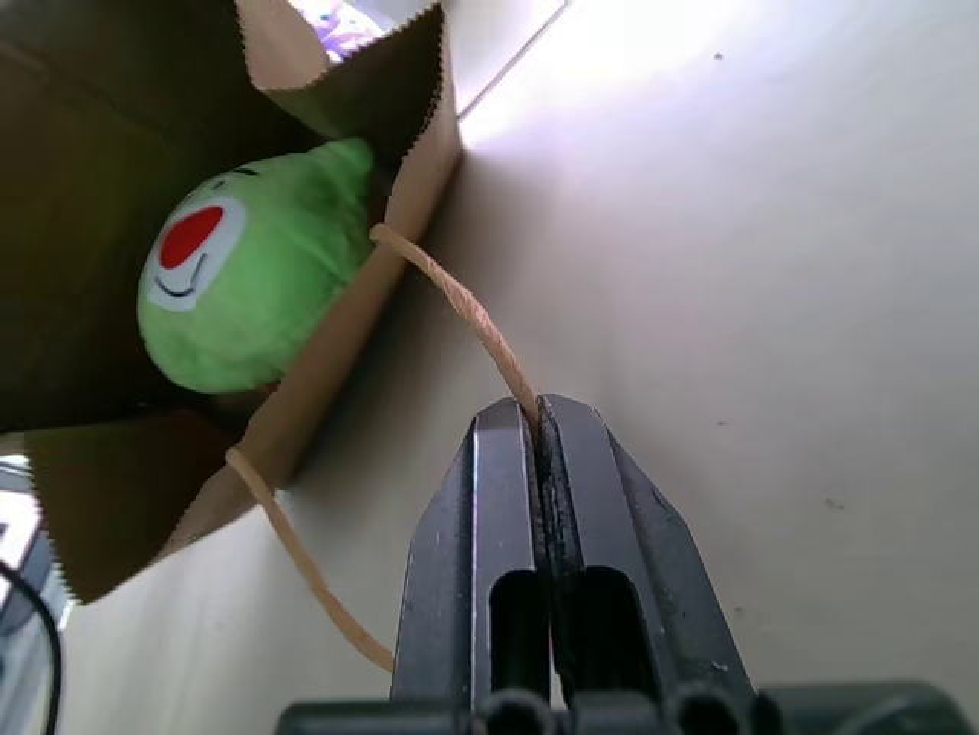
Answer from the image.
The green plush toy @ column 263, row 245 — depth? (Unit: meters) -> Roughly 0.187 m
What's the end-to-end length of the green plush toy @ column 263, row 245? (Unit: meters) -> Roughly 0.098 m
